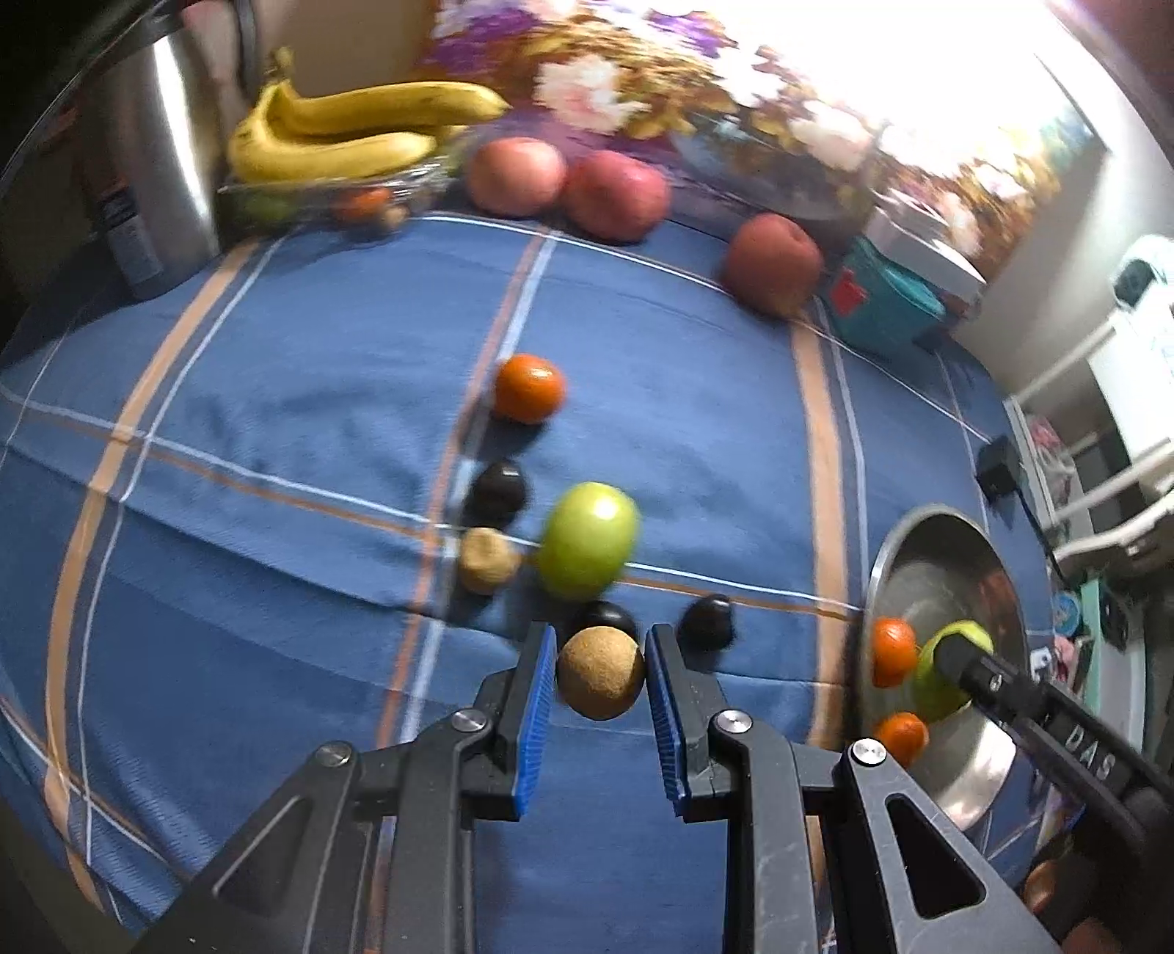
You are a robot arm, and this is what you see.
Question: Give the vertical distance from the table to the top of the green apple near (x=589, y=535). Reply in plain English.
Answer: Its top is 3.2 cm up.

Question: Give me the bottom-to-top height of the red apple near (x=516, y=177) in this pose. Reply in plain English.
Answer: I'd say 5.3 cm.

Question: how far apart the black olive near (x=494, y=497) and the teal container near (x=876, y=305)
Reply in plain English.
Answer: roughly 33.6 cm

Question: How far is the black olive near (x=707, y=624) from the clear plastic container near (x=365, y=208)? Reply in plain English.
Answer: My estimate is 33.5 cm.

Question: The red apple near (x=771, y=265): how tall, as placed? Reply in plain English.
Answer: It stands 6.2 cm high.

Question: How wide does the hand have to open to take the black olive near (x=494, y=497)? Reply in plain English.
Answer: Just about 2.3 cm.

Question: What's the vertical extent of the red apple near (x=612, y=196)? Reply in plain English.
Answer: I'd say 5.5 cm.

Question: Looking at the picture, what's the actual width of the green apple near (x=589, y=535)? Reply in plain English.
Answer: About 3.4 cm, judging by the image.

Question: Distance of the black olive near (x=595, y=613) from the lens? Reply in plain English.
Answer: The black olive near (x=595, y=613) sits about 17.7 cm away.

